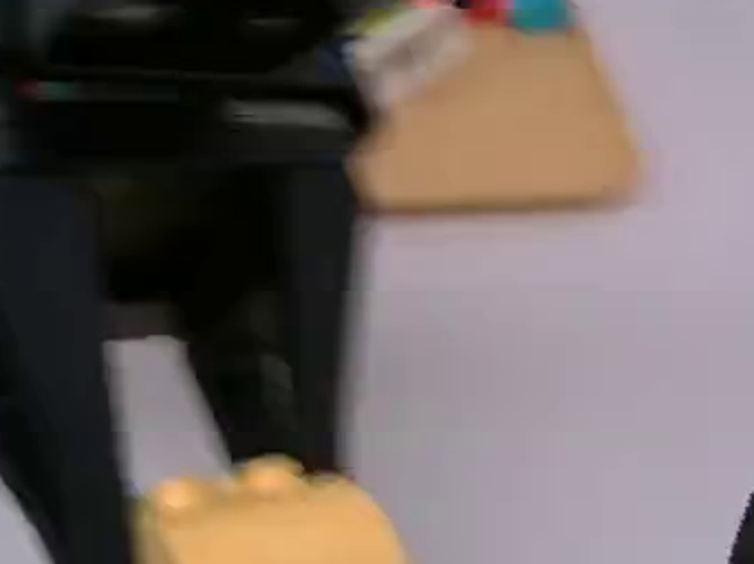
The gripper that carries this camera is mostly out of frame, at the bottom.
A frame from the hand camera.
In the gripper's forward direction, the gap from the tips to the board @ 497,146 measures 40.9 centimetres.
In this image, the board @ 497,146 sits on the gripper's right.
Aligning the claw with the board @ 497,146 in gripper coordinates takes 10.0 centimetres right and 10.5 centimetres down.
